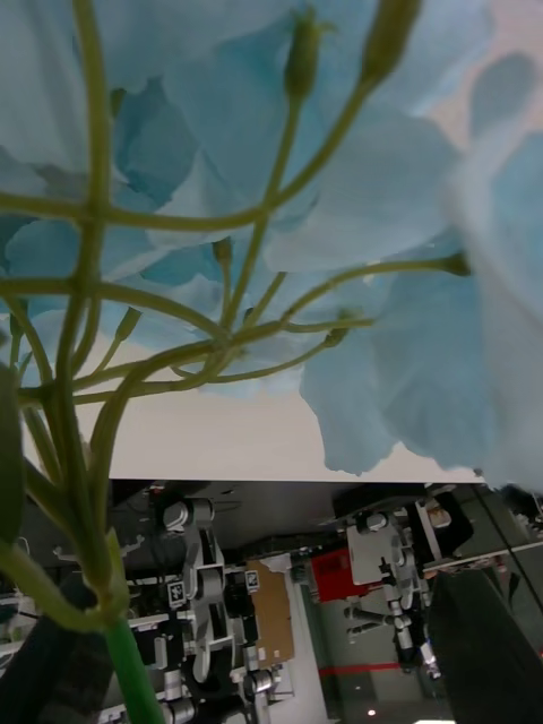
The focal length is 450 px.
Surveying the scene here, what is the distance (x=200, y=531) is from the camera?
2263 millimetres

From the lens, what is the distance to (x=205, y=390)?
19.0cm

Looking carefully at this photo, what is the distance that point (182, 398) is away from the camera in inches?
7.58

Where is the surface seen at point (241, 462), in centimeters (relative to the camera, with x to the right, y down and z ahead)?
(-1.6, 6.4, 28.7)

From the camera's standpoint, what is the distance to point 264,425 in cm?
23.8

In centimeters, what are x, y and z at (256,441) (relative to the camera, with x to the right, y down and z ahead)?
(-0.5, 4.5, 25.7)

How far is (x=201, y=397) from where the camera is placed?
0.640 feet

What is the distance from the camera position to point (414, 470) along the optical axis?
0.41 meters

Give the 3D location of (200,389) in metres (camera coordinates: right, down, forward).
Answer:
(-0.027, 0.011, 0.188)

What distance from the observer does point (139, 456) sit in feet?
0.79

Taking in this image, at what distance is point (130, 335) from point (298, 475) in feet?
0.75

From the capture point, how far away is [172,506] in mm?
2357

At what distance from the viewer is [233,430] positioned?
0.771 feet
